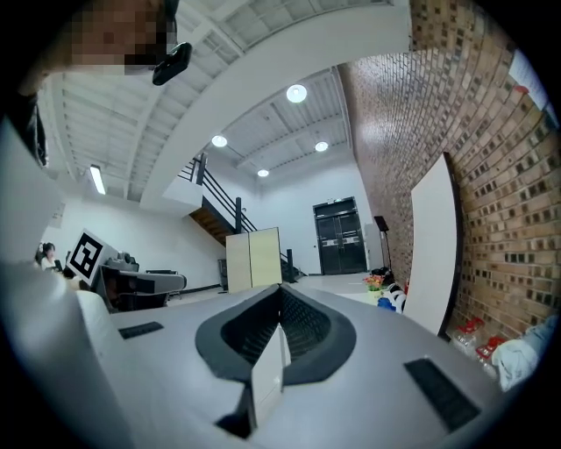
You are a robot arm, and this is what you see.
Can you tell how far the spot at (205, 275) is from the camera? Report lengths in m. 4.16 meters
What's the difference between how far the spot at (322, 191) is and how far the spot at (246, 245) is from the camera? Report lengths in m. 2.64 meters
Camera distance of the spot at (295, 253)? Report lengths in m. 6.22 meters
Estimate the distance between the camera and the spot at (377, 191). Report lengths in m. 3.25 meters
